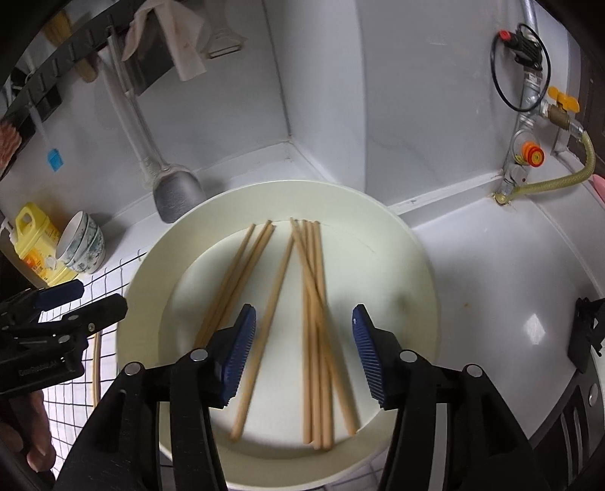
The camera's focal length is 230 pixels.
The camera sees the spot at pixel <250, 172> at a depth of 0.429 metres.
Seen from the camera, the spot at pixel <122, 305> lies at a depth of 0.121 metres.
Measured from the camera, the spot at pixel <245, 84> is 0.310 metres away.
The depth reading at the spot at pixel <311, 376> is 0.175 metres.
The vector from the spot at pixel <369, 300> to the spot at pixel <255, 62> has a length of 0.404 metres.
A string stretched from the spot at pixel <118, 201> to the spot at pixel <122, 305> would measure 0.387 metres.
